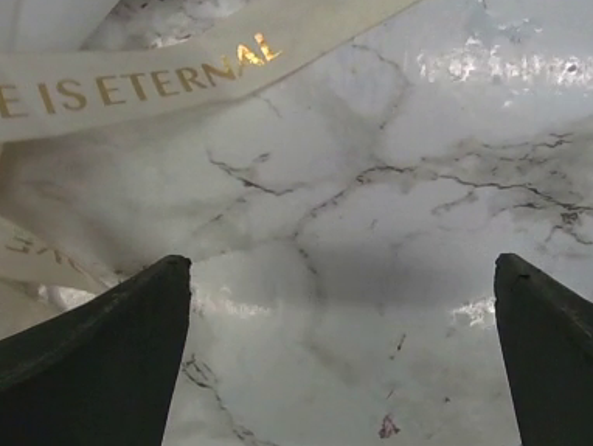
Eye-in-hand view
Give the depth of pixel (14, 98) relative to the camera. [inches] Roughly 6.5 inches.
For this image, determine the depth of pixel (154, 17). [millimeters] The camera is 201 millimeters from pixel (154, 17).
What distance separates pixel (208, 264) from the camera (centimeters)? Depth: 21.2 centimeters.
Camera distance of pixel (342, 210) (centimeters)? Its depth is about 20.4 centimeters.
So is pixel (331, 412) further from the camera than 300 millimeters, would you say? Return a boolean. False
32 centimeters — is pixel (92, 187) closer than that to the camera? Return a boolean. True
